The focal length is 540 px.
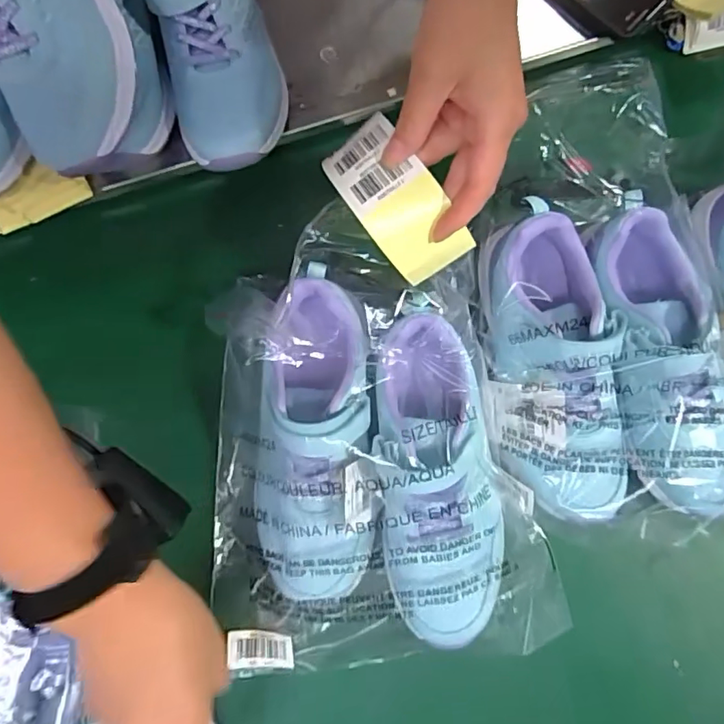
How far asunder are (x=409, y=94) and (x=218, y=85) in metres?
0.194

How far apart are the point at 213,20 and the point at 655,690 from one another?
24.00 inches

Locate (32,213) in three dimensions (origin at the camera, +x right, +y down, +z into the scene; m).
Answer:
(-0.266, -0.124, 0.447)

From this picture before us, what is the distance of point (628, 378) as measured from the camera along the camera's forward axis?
375 millimetres

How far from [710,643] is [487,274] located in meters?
0.331

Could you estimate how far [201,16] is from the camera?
39.6cm

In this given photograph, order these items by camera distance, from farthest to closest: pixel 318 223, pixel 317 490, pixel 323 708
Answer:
pixel 323 708
pixel 317 490
pixel 318 223

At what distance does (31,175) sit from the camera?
44.1 cm

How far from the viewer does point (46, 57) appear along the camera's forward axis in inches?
13.71

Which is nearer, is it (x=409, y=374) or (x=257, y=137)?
(x=409, y=374)

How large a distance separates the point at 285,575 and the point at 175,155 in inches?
13.84

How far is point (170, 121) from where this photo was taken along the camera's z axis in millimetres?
444

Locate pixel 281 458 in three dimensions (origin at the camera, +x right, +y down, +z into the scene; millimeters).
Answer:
(-56, 65, 396)

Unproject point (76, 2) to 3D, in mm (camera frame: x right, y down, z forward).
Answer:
(-190, -242, 351)

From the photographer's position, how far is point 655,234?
0.401 m

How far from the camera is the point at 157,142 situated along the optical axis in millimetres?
436

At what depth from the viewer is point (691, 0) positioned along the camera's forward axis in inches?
17.07

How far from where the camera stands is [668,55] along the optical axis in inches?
18.24

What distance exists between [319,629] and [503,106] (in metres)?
0.386

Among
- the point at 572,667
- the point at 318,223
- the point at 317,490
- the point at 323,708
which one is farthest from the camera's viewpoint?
the point at 323,708

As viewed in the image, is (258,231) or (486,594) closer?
(486,594)

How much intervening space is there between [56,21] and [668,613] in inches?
23.97

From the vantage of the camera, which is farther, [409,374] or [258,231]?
[258,231]
